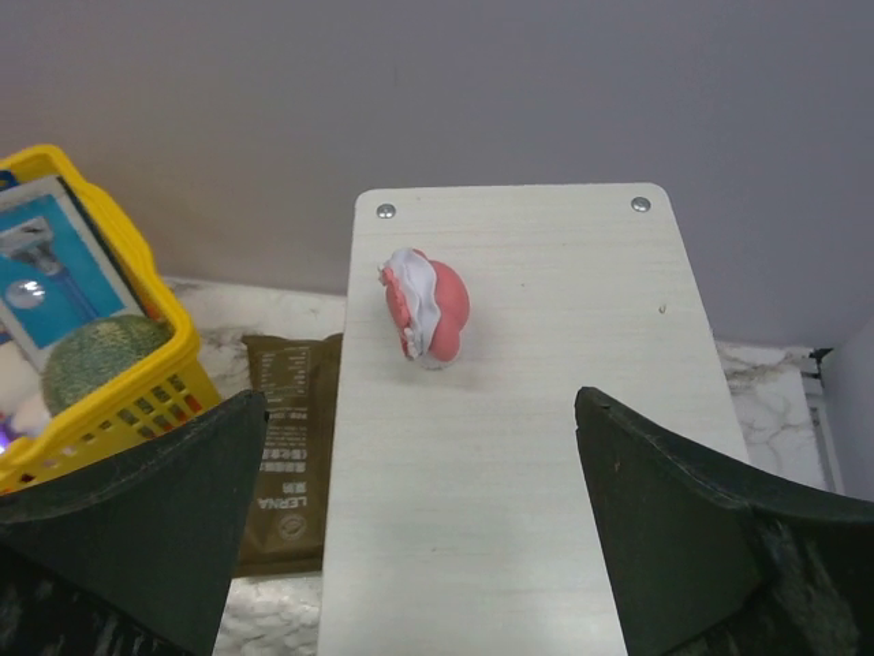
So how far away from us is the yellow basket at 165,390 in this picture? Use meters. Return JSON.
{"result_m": 0.457}

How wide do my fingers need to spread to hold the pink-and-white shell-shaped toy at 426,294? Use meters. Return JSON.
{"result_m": 0.037}

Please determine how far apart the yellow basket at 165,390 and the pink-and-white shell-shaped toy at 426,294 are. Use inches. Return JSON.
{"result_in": 12.9}

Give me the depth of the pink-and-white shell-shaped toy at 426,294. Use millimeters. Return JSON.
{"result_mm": 234}

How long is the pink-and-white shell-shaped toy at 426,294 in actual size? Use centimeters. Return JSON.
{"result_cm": 5.6}

